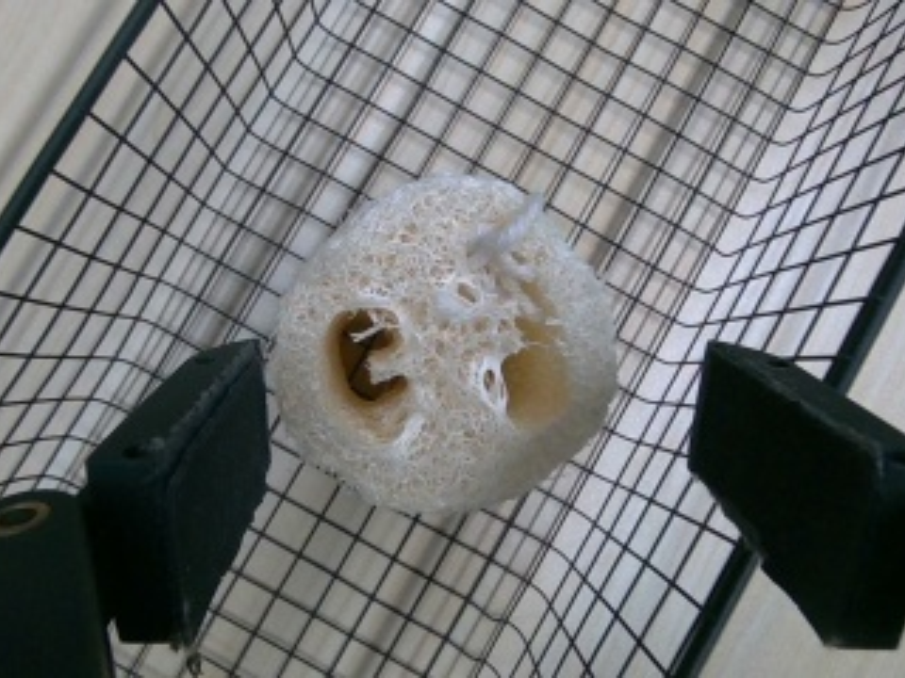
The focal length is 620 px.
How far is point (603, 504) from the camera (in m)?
0.176
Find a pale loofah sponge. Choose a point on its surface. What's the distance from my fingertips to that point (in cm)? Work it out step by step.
Where the fingertips would meet: pixel (479, 380), depth ~ 11.4 cm
Pale loofah sponge: pixel (442, 368), depth ~ 10.7 cm
Ahead = object depth - fingertip depth = 10.7 - 11.4 = -0.7 cm
Right of the fingertips ~ -0.7 cm
Down from the fingertips ~ -0.2 cm
Straight-line distance = sqrt(ahead**2 + right**2 + down**2) = sqrt((-0.7)**2 + (-0.7)**2 + (-0.2)**2) = 1.0 cm
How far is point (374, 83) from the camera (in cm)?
19.0
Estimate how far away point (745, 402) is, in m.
0.085
